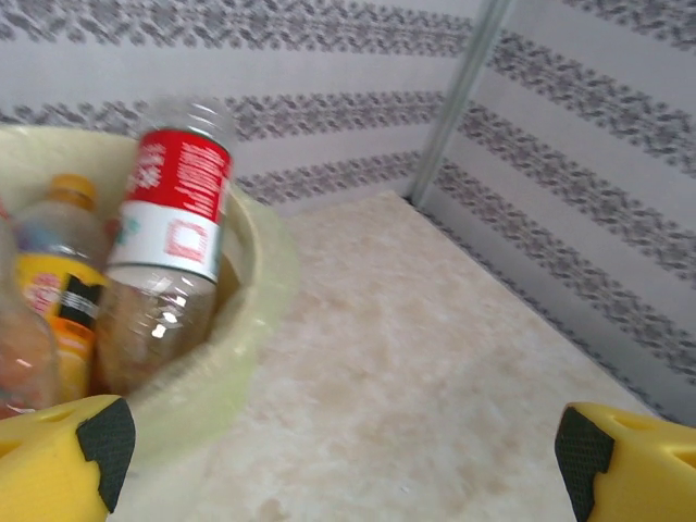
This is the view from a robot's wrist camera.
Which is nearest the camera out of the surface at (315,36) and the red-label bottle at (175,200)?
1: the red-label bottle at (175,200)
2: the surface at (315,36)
1

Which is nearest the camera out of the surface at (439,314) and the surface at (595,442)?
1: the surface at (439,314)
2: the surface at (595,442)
2

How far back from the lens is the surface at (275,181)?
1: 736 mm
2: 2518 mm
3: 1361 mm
1

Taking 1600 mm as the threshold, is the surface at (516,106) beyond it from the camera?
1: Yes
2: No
2

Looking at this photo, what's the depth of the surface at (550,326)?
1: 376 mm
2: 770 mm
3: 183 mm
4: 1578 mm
2

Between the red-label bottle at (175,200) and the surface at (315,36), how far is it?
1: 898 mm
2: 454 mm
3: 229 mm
2

